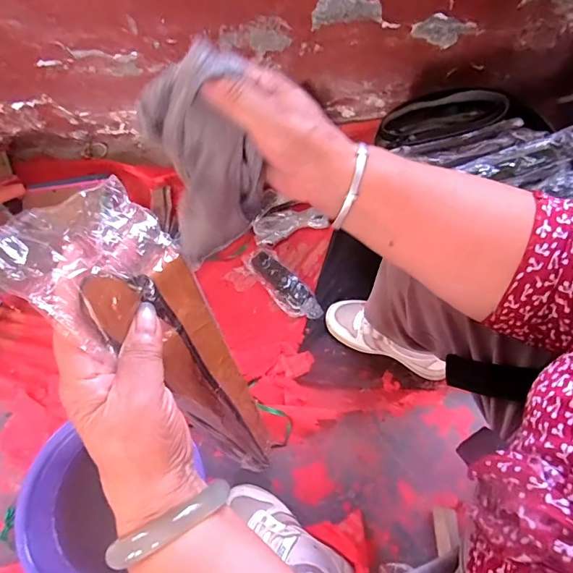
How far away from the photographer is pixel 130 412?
0.741ft

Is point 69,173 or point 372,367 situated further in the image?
point 69,173

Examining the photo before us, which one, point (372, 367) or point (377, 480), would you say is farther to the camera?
point (372, 367)

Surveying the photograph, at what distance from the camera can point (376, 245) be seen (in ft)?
1.14

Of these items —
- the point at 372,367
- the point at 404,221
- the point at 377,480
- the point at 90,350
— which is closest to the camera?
the point at 90,350

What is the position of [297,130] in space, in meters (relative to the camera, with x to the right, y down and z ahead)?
(0.007, -0.102, 0.287)

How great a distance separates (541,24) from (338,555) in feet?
3.45

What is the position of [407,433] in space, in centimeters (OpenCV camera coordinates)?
(21.6, 26.2, 77.8)

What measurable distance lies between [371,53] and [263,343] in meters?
0.65

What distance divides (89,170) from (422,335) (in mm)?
1002

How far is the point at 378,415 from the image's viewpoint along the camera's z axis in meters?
0.79

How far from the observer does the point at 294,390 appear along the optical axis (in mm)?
812

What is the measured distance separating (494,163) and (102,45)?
2.639ft

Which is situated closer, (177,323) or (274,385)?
(177,323)

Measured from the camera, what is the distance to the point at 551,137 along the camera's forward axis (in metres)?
0.74

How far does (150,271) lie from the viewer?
260mm

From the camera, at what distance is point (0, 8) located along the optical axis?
0.83 meters

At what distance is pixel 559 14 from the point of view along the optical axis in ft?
2.81

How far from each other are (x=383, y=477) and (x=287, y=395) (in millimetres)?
215

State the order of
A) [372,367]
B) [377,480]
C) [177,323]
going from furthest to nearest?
1. [372,367]
2. [377,480]
3. [177,323]

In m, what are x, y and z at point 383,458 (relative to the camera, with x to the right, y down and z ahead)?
(0.170, 0.301, 0.765)

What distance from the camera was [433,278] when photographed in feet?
1.14

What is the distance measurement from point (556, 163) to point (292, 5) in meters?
0.56
